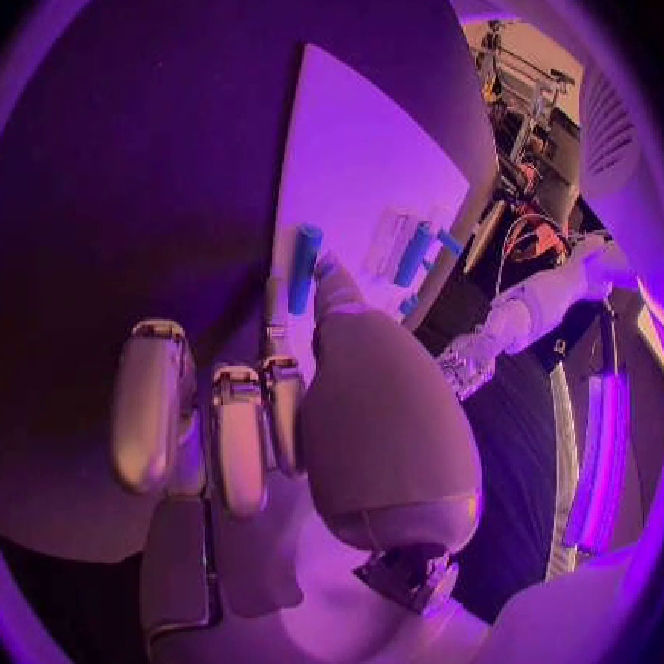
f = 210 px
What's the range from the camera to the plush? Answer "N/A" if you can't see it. N/A
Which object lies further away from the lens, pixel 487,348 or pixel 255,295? pixel 487,348
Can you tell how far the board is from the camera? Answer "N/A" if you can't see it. 11.3 cm
